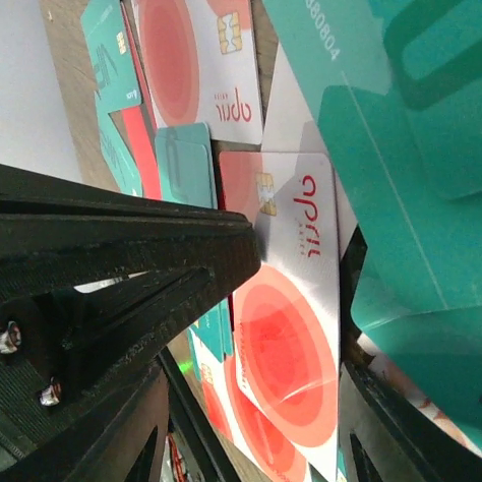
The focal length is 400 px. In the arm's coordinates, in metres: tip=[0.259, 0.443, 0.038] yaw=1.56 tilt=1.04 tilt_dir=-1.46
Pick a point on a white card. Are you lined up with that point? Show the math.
White card: at (196, 43)
Going straight down, the gripper lands at: (320, 356)
Error right in the image ≈ -0.066 m
Error up in the image ≈ 0.069 m
Image right, in the arm's axes = (cos(yaw), sin(yaw)) = (cos(1.56), sin(1.56)) = (0.011, 1.000)
Image up, in the arm's axes = (-sin(yaw), cos(yaw)) = (-1.000, 0.011)
Move = error right · image right + error up · image up = -0.066 · (0.011, 1.000) + 0.069 · (-1.000, 0.011) = (-0.070, -0.065) m
Goal = tip + move = (0.259, 0.443) + (-0.070, -0.065) = (0.189, 0.378) m
Distance to move = √((-0.070)² + (-0.065)²) = 0.096 m
Lined up (within 0.02 m)? 0.096 ≥ 0.02, so no
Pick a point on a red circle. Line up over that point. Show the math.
Red circle: at (170, 55)
Going straight down, the gripper lands at: (320, 356)
Error right in the image ≈ -0.089 m
Error up in the image ≈ 0.064 m
Image right, in the arm's axes = (cos(yaw), sin(yaw)) = (cos(1.56), sin(1.56)) = (0.011, 1.000)
Image up, in the arm's axes = (-sin(yaw), cos(yaw)) = (-1.000, 0.011)
Move = error right · image right + error up · image up = -0.089 · (0.011, 1.000) + 0.064 · (-1.000, 0.011) = (-0.065, -0.088) m
Goal = tip + move = (0.259, 0.443) + (-0.065, -0.088) = (0.194, 0.355) m
Distance to move = √((-0.065)² + (-0.088)²) = 0.109 m
Lined up already (within 0.02 m)? 0.109 ≥ 0.02, so no
